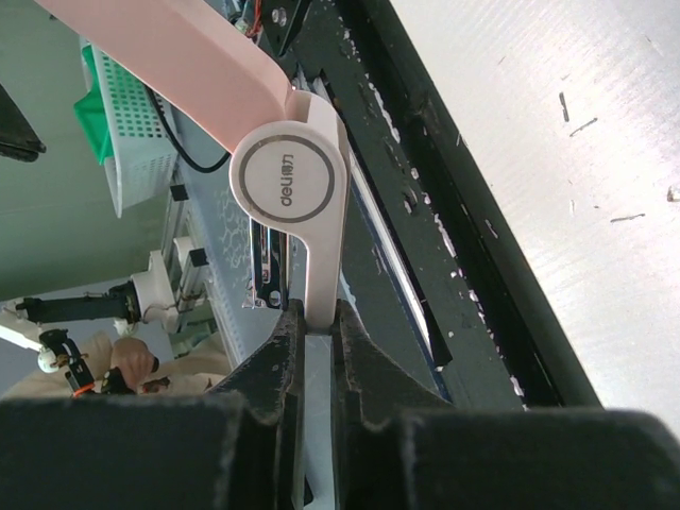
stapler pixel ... x=287, y=181
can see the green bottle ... no
